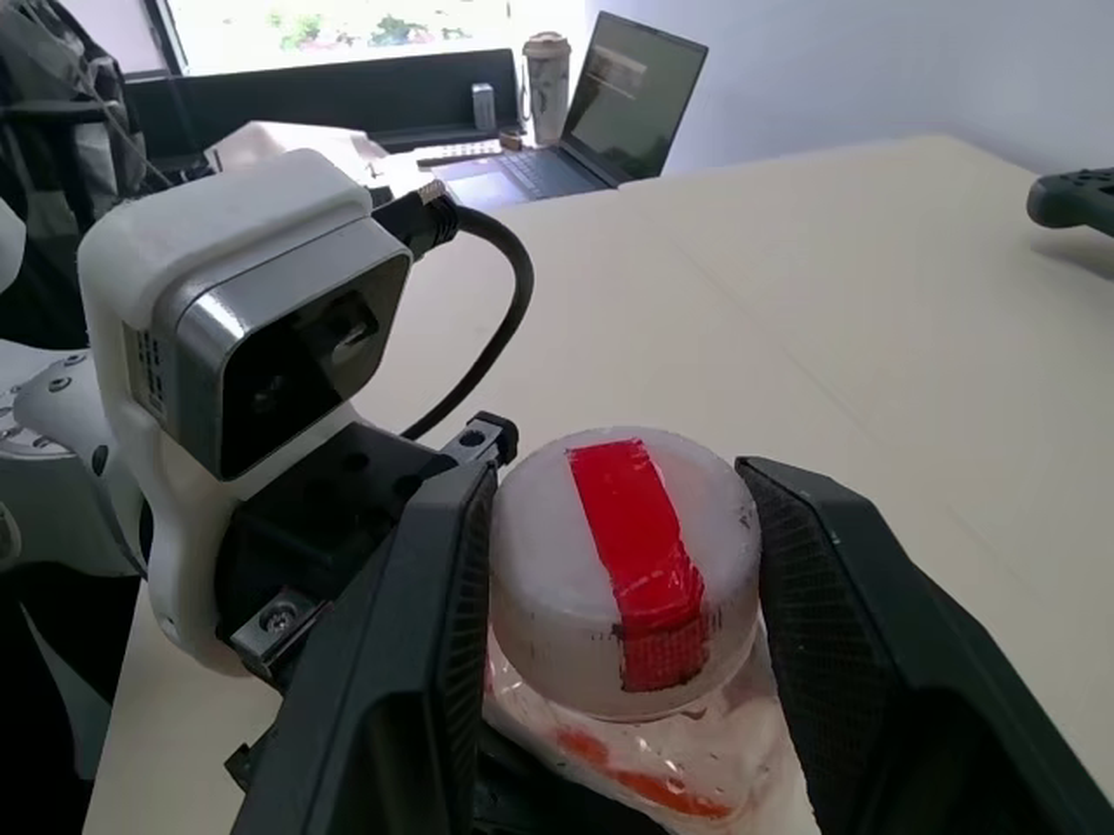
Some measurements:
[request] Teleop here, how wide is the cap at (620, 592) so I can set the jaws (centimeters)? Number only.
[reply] 3.3
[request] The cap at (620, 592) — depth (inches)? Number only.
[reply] 3.2
